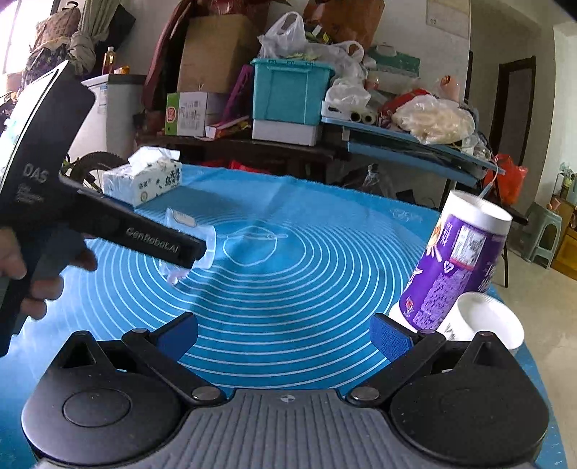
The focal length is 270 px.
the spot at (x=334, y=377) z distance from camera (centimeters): 17
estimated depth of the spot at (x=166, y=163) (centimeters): 42
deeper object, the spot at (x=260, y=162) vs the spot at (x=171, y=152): spot at (x=260, y=162)
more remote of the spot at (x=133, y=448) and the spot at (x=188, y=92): spot at (x=188, y=92)
